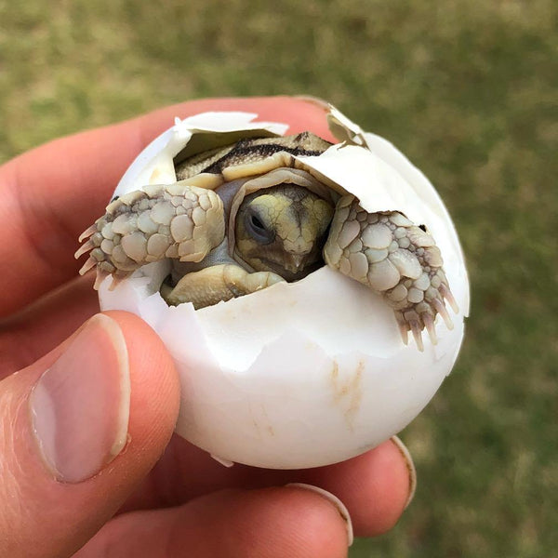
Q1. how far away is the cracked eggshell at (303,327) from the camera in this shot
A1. roughly 11.6 centimeters

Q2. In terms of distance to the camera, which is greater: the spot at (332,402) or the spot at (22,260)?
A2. the spot at (22,260)

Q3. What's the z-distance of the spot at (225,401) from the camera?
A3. roughly 11.7 centimeters

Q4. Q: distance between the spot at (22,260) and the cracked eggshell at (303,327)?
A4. roughly 7.4 centimeters

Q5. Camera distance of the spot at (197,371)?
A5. roughly 11.7 centimeters

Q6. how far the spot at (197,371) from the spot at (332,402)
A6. roughly 1.6 centimeters

